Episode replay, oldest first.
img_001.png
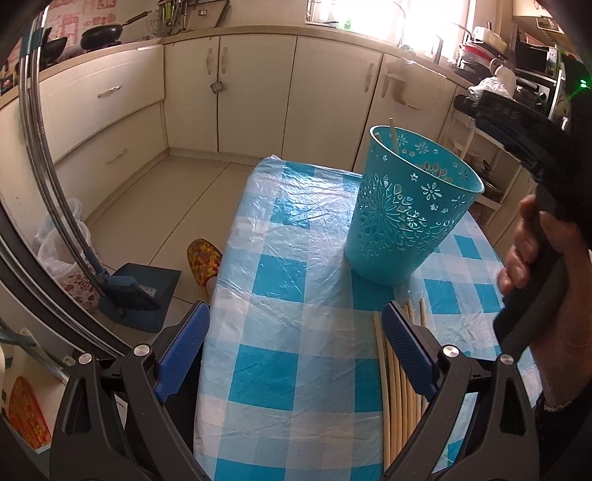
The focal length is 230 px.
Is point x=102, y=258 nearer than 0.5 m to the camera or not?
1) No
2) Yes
1
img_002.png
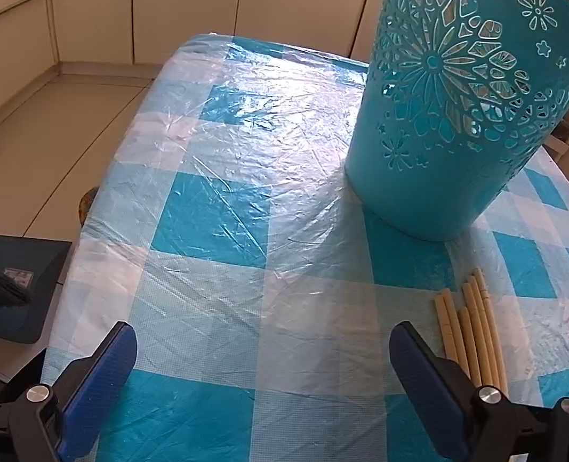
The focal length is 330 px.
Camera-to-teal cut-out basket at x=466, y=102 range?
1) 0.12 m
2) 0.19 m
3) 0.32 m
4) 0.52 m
1
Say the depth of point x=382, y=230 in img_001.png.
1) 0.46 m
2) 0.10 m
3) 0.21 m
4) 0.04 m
3
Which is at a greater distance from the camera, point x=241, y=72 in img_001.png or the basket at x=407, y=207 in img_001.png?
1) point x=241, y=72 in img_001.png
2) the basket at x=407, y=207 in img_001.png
1
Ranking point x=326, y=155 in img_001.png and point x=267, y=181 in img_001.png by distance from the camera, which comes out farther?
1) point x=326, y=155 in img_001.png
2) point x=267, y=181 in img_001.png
1
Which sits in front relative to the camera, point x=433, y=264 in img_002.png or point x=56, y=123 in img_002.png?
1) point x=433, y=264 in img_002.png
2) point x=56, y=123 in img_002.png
1
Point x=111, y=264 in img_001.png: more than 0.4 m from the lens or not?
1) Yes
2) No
1
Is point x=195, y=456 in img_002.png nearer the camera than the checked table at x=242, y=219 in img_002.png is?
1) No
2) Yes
2
